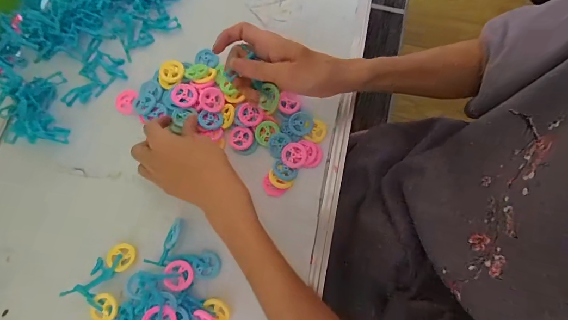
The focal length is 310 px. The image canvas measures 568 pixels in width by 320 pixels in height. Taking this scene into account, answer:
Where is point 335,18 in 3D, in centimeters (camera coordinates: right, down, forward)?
(7.2, -19.5, 42.3)

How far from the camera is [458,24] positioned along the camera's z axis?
101.4 cm

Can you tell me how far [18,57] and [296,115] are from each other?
36.0cm

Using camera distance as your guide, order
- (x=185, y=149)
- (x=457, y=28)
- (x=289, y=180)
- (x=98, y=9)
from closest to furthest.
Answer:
(x=185, y=149) → (x=289, y=180) → (x=98, y=9) → (x=457, y=28)

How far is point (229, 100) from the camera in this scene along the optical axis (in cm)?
37.4

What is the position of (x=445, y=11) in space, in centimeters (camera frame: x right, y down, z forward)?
(53.0, -48.8, 100.7)

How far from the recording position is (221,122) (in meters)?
0.37

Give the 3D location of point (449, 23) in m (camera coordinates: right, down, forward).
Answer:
(0.543, -0.447, 1.007)

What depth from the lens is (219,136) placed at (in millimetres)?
368

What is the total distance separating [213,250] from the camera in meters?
0.35

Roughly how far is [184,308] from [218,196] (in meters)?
0.12

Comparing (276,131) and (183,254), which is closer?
(183,254)

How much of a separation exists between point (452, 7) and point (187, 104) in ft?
3.37

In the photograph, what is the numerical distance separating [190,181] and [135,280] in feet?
0.40

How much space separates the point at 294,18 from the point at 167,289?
1.205ft

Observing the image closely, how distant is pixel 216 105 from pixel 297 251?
0.843 feet

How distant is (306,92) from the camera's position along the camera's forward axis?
317mm

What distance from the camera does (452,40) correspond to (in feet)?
3.35

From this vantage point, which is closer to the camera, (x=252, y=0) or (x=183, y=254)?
(x=183, y=254)

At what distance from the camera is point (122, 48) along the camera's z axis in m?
0.40

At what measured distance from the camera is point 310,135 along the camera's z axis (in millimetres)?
375

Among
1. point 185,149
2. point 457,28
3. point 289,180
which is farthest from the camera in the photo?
point 457,28

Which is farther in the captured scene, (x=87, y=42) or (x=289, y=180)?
(x=87, y=42)
